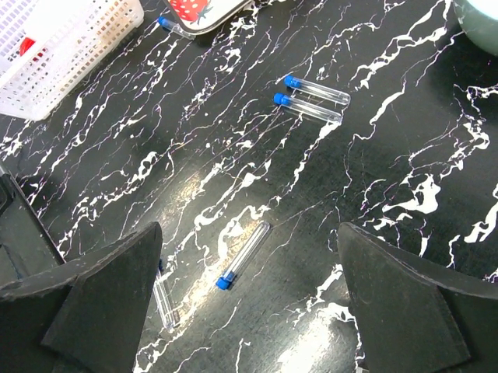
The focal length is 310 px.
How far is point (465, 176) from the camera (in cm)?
28.8
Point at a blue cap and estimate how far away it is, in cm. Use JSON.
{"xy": [291, 81], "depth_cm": 37.7}
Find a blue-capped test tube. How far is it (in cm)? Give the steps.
Position in the image: (301, 106)
Edges: (274, 97), (341, 120)
Size in pixels = sqrt((341 - 274)**2 + (120 - 97)**2) = 71 px
Physical size ~ 8.7 cm
Distance from the camera = focal length * physical size / size in pixels = 310 * 8.7 / 71 = 38.0 cm
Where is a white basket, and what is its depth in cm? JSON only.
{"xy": [36, 79], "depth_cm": 48.5}
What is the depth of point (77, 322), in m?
0.077
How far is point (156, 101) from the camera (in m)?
0.464
